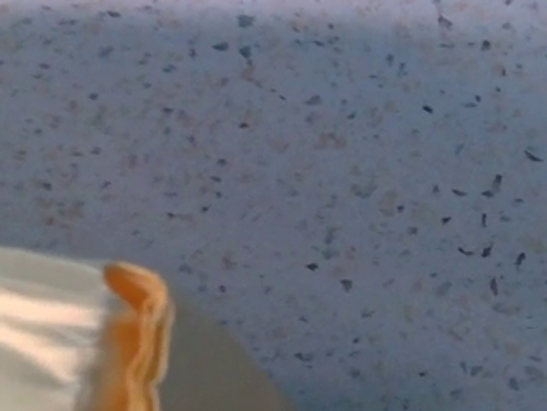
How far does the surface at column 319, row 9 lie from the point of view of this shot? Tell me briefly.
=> In camera coordinates, the surface at column 319, row 9 has a depth of 165 mm.
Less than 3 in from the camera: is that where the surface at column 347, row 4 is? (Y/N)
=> N
